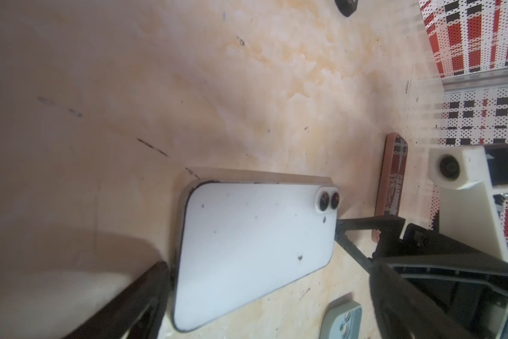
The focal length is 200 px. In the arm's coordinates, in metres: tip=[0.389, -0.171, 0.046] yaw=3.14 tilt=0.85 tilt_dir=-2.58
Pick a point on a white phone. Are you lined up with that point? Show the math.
White phone: at (258, 236)
Spot straight below the gripper: (231, 252)
Offset right in the image ≈ 0.020 m
Offset up in the image ≈ 0.003 m
Image right, in the arm's axes = (cos(yaw), sin(yaw)) = (cos(3.14), sin(3.14)) = (-1.000, 0.002)
Image up, in the arm's axes = (-sin(yaw), cos(yaw)) = (-0.002, -1.000)
Move = offset right * image right + offset up * image up = 0.020 * (-1.000, 0.002) + 0.003 * (-0.002, -1.000) = (-0.020, -0.003) m
New position = tip + move = (0.389, -0.171) + (-0.020, -0.003) = (0.369, -0.174) m
Distance to move = sqrt((-0.020)^2 + (-0.003)^2) = 0.02022 m
Lined up (within 0.02 m)? 0.02022 >= 0.02, so no
